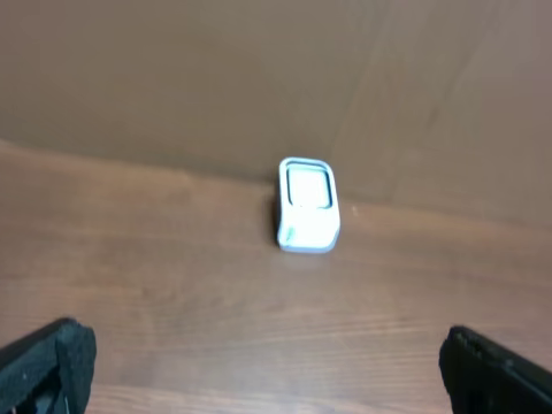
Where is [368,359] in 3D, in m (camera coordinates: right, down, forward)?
(0.117, 0.193, 0.477)

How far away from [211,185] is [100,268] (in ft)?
0.777

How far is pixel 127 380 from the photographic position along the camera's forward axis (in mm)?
394

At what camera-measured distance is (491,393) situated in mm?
77

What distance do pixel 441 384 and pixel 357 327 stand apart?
12.1 centimetres

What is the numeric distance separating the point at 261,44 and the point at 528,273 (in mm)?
596

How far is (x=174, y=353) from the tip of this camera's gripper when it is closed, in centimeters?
37.6

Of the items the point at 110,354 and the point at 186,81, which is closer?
the point at 110,354

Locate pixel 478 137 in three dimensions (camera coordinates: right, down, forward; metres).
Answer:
(0.344, -0.118, 0.643)

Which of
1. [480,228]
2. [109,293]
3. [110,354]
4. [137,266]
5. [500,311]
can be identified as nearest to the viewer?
[110,354]

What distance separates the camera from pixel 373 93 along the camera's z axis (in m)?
0.587

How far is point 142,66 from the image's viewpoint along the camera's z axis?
1.840ft

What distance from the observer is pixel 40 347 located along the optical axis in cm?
7.6

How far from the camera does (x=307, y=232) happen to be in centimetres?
56.5

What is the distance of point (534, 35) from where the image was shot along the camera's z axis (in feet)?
1.740

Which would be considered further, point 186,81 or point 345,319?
point 186,81

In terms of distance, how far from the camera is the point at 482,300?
595 millimetres

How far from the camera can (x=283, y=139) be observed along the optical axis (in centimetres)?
64.3

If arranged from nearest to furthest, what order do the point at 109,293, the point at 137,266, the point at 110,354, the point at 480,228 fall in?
1. the point at 110,354
2. the point at 109,293
3. the point at 137,266
4. the point at 480,228

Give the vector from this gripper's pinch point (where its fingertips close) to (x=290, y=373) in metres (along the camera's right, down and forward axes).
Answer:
(0.021, 0.163, 0.346)

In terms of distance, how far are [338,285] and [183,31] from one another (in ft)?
1.409

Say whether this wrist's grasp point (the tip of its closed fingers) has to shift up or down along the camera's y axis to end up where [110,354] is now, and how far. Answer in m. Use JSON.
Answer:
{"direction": "down", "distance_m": 0.131}

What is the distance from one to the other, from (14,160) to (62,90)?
14.0 centimetres

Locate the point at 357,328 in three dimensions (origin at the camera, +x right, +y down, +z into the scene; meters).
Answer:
(0.109, 0.164, 0.507)

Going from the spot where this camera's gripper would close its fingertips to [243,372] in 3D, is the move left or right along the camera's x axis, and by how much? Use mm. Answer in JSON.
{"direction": "left", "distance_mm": 34}

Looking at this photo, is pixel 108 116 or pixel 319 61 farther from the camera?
pixel 108 116

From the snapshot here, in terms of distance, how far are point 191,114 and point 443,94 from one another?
402 mm
